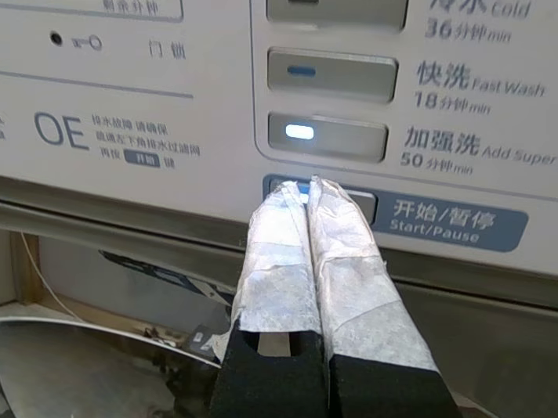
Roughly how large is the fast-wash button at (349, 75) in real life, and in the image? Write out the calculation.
True span: about 3.4 cm
Edges: (268, 66), (395, 81)
Apparent span = sqrt((395 - 268)^2 + (81 - 66)^2) = 128 px
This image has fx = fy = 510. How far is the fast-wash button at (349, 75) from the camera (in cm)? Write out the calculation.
Distance from the camera = focal length * true span / apparent span = 510 * 3.4 / 128 = 13.5 cm
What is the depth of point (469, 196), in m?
0.14
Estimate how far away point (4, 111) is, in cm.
17.2
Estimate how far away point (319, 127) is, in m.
0.14
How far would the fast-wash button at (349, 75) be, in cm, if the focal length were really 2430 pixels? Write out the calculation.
Distance from the camera = focal length * true span / apparent span = 2430 * 3.4 / 128 = 64.5 cm
